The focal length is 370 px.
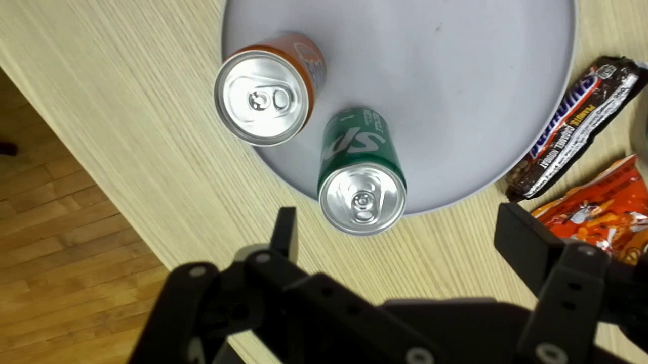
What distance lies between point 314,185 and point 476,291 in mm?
211

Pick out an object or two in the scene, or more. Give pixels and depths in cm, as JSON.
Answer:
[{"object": "orange snack bag", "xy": [602, 212], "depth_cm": 30.5}]

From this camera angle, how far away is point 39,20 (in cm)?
29.3

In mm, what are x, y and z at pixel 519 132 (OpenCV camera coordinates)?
(158, -37, 305)

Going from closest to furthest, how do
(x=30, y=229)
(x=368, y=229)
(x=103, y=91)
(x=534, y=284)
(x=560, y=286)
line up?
(x=560, y=286) < (x=534, y=284) < (x=368, y=229) < (x=103, y=91) < (x=30, y=229)

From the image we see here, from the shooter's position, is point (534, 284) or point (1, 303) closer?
point (534, 284)

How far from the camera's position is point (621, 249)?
0.969ft

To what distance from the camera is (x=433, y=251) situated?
1.213 feet

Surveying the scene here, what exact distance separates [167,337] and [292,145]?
0.248m

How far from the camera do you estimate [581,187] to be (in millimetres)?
324

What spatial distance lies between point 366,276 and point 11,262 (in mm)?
1530

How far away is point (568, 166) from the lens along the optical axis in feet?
0.962

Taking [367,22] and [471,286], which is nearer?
[367,22]

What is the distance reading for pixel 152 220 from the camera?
0.369 meters

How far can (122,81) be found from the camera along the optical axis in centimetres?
31.1

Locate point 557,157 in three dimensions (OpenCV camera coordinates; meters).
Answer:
(0.182, -0.016, 0.293)

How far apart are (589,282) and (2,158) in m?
1.522

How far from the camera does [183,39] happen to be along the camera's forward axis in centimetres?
29.4
